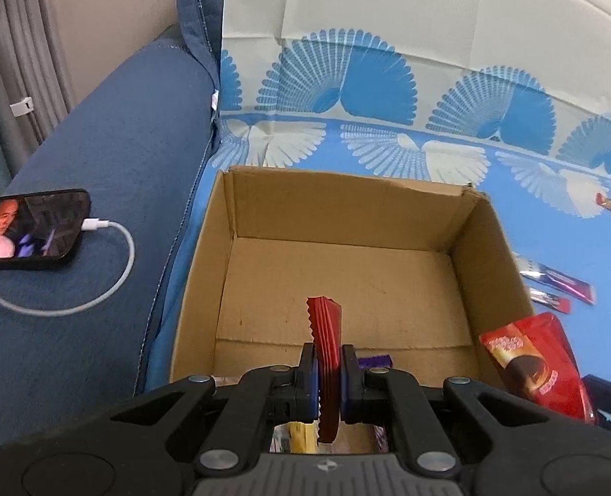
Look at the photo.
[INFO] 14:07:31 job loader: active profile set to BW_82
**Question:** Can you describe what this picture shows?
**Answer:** A black gripper holds a red wrapped packet over an open cardboard box, with a charging phone on blue upholstery to the left and a red pouch and other small packets to the right.

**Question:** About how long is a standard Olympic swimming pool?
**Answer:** An Olympic swimming pool is 50 metres long.

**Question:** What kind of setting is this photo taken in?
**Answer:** It looks like a spot indoors on a blue sofa or bed, with a patterned blue and white sheet.

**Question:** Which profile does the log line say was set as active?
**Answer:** BW_82

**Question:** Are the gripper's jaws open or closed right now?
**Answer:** The jaws are nearly closed, gripping a thin item between them.

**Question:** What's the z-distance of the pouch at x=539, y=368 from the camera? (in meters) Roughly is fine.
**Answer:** 0.17m

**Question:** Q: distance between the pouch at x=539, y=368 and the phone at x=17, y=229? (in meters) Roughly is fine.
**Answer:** 0.39m

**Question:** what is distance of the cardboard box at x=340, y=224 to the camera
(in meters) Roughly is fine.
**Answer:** 0.41m

